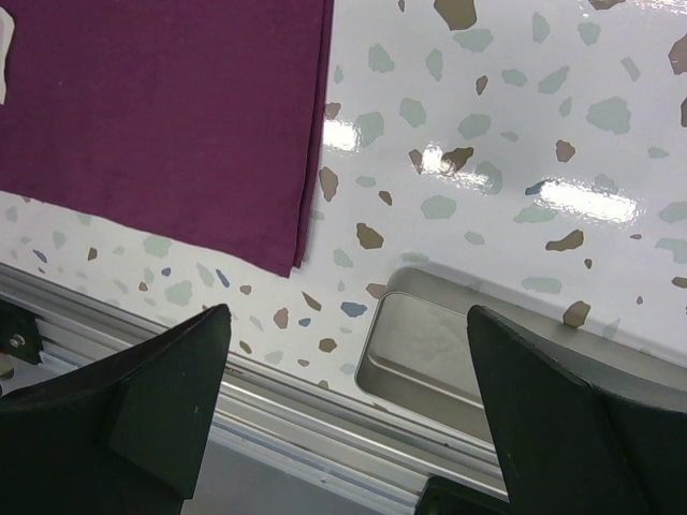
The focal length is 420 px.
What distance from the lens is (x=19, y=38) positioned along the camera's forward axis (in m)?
0.267

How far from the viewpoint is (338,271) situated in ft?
0.917

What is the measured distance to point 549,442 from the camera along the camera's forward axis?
8.9 centimetres

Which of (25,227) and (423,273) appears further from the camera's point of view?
(25,227)

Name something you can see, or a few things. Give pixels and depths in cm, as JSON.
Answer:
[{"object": "shallow steel tray", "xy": [429, 354], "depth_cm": 28.8}, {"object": "speckled worktop", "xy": [483, 129], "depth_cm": 21.0}]

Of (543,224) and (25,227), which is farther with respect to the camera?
(25,227)

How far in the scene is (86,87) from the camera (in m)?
0.270

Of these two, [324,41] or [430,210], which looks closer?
[324,41]

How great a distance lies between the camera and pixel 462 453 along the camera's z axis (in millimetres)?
325

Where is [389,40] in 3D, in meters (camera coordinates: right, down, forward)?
(0.018, -0.109, 0.204)

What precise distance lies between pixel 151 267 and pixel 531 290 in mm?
279

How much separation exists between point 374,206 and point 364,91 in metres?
0.064

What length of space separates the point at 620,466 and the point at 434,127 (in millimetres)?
183

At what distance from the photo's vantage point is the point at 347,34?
0.686 feet

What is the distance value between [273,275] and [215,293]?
0.059m

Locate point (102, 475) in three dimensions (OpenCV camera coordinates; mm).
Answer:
(-44, 37, 74)

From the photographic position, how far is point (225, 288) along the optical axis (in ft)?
1.047

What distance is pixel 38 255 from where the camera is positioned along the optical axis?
375 millimetres
